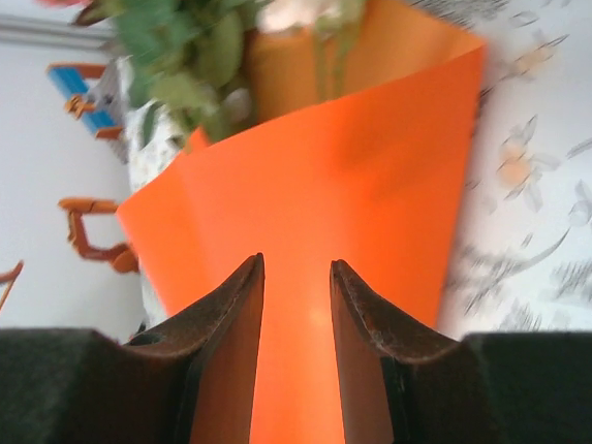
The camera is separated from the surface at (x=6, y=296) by 68.7 cm.
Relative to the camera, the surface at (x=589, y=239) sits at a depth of 15.2 cm.
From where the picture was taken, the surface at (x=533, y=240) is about 16.9 cm away.
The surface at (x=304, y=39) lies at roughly 26.0 cm from the camera.
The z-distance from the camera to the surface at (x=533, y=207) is 16.7 cm.
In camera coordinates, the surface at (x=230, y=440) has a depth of 8.4 cm.
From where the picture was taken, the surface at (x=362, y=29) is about 21.2 cm away.
